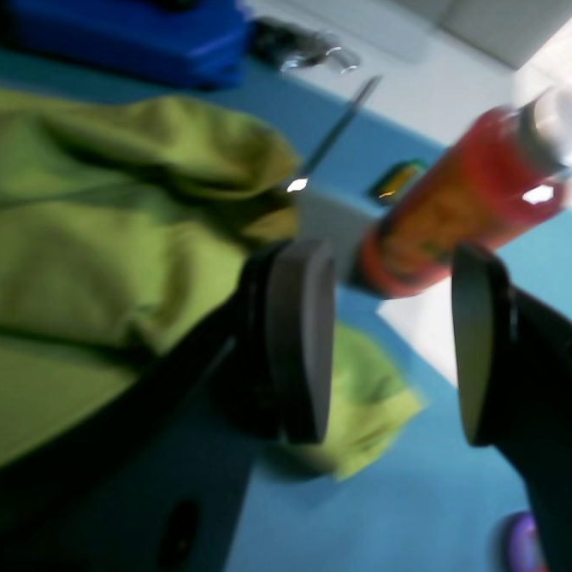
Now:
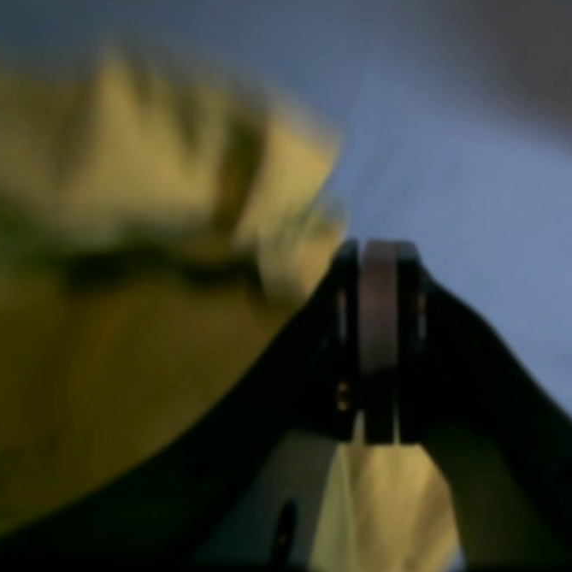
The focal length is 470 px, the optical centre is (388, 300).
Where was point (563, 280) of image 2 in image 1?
hidden
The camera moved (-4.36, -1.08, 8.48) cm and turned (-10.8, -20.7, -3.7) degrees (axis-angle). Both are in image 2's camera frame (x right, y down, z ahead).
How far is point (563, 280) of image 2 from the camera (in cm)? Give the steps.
Same point in image 1: hidden, so can't triangulate
Estimated depth ≈ 20.9 cm
